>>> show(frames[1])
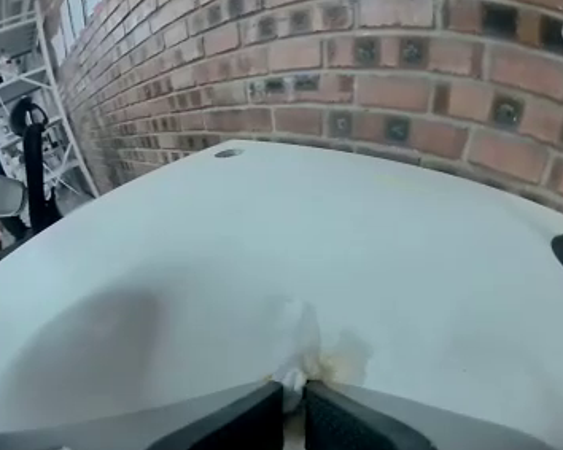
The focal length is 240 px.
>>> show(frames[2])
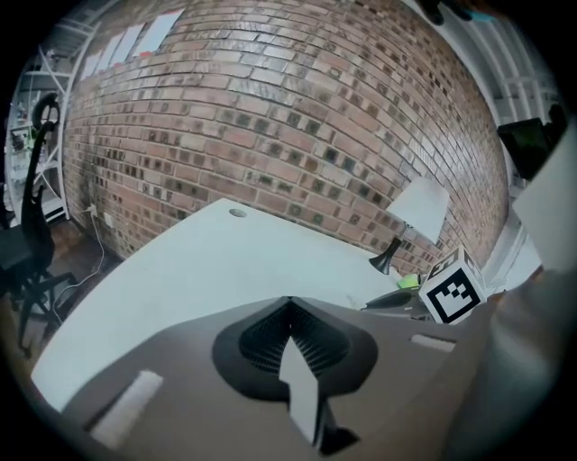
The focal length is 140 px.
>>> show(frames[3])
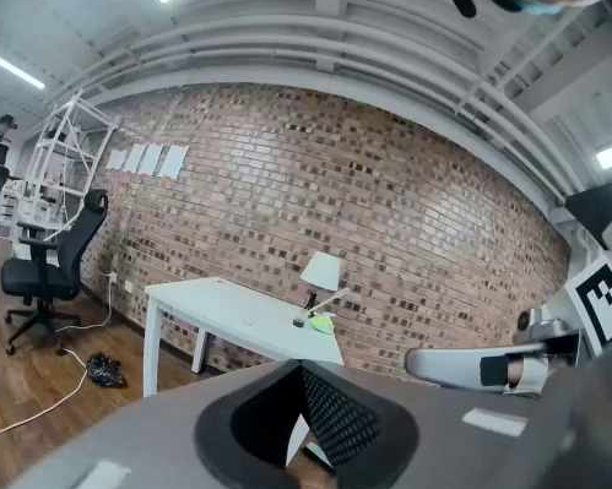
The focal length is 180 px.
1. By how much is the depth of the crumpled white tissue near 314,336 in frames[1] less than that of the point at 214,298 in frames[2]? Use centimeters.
2.5 cm.
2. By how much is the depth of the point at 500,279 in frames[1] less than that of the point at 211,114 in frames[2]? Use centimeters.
20.8 cm.
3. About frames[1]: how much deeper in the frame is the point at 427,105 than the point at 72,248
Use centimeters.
Approx. 6.6 cm.
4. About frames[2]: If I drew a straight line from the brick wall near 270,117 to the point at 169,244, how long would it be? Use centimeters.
Approx. 46.5 cm.
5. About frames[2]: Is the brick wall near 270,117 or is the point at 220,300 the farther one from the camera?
The brick wall near 270,117.
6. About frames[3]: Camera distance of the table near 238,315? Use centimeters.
Approx. 65.9 cm.
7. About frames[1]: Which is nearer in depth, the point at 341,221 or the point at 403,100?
The point at 341,221.
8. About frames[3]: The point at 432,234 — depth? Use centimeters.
Approx. 117.1 cm.
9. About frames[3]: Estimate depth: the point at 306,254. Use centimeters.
Approx. 116.8 cm.
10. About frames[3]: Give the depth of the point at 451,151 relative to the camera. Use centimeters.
Approx. 124.9 cm.
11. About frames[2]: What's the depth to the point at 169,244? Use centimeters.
Approx. 19.2 cm.
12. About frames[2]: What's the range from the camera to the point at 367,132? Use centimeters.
Approx. 39.5 cm.
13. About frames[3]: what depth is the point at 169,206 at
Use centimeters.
Approx. 123.0 cm.
